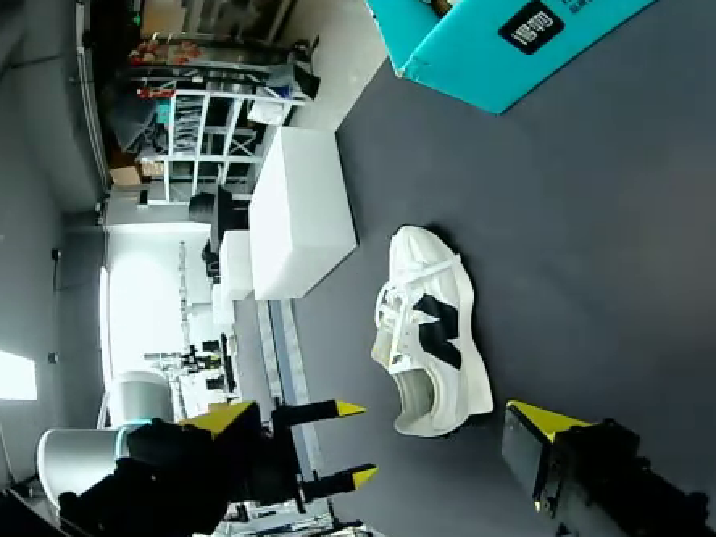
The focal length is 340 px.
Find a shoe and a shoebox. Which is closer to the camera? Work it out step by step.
Shoe: pixel (426, 347), depth ~ 39.6 cm
Shoebox: pixel (537, 12), depth ~ 21.0 cm
Comparison: 21.0 < 39.6
Closer to the camera: shoebox
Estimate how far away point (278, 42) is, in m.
3.985
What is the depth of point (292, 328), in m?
1.093
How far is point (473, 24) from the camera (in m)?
0.229
